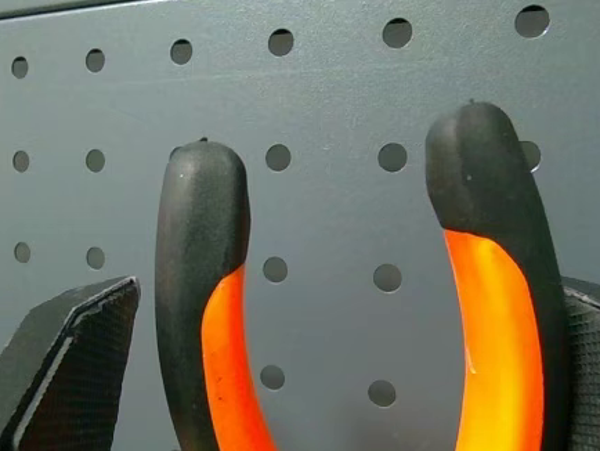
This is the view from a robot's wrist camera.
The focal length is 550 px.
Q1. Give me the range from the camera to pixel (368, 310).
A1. The depth is 13.4 centimetres.

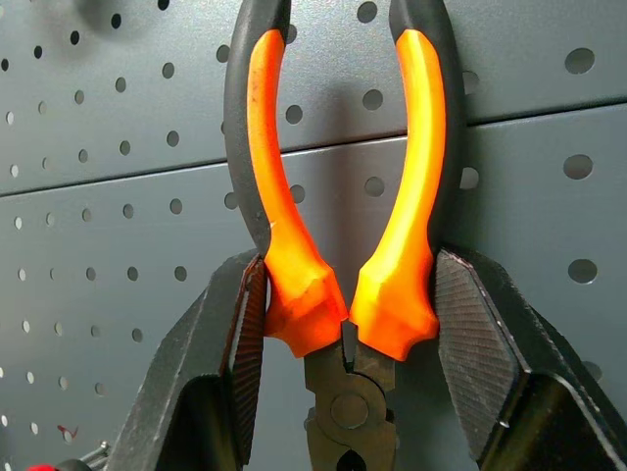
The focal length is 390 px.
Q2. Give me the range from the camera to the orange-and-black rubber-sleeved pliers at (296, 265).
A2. The depth is 8.5 centimetres.

